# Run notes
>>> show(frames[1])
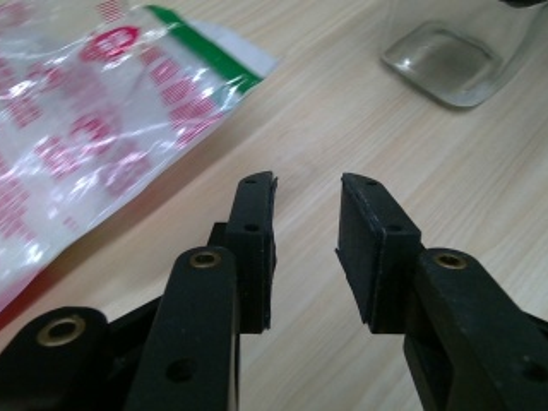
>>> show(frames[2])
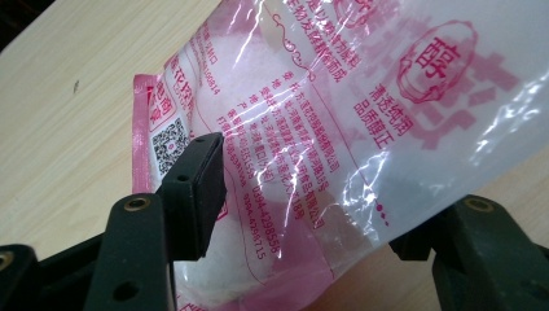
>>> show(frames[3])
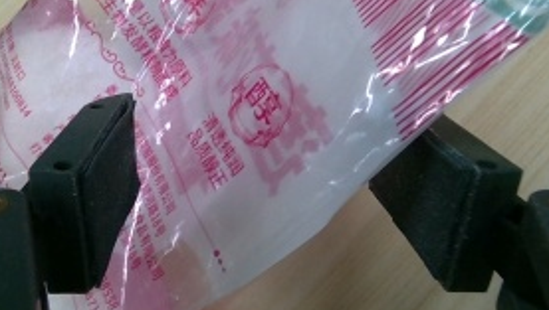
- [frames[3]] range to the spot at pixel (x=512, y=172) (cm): 7.1
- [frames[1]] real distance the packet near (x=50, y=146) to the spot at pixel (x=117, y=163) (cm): 2.8
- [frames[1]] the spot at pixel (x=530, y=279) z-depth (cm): 16.6
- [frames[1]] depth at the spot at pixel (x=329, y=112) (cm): 21.5
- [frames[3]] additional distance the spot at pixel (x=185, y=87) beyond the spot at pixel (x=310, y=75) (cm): 2.1
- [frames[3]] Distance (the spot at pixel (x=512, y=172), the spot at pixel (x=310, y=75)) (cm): 4.3
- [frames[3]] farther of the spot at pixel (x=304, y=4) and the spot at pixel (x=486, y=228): spot at pixel (x=304, y=4)
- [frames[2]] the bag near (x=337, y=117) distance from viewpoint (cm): 8.5
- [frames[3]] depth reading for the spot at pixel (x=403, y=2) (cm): 8.8
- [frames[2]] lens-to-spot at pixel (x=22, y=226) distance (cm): 20.4
